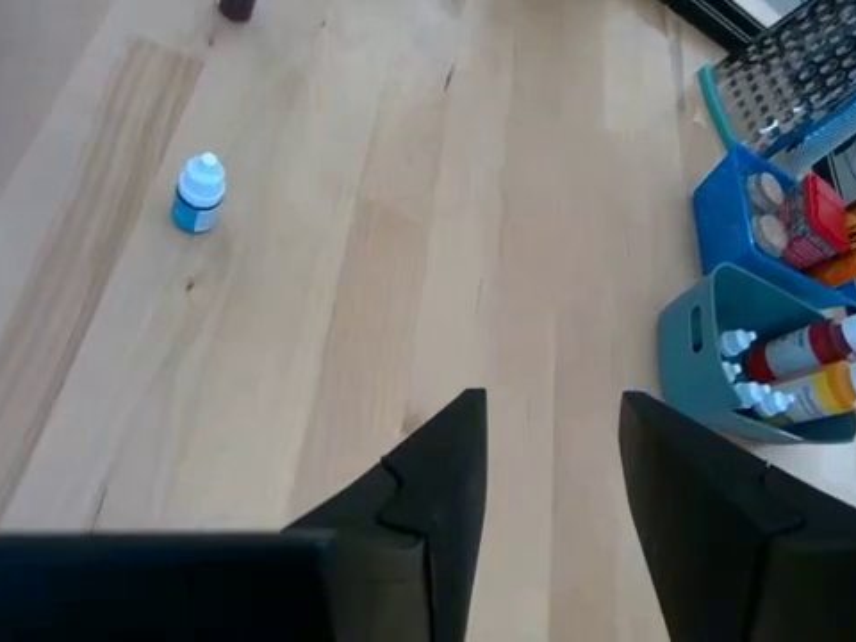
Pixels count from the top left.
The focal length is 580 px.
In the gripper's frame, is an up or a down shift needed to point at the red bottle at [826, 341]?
Down.
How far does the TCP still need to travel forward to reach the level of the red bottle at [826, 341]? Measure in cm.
28.8 cm.
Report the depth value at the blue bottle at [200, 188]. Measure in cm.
24.4 cm.
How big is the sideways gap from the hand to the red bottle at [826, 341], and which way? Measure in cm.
Right by 22.0 cm.
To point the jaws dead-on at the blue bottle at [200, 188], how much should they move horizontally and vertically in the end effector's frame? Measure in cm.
Left by 14.0 cm and up by 2.1 cm.
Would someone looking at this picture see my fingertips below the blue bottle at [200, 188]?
Yes.
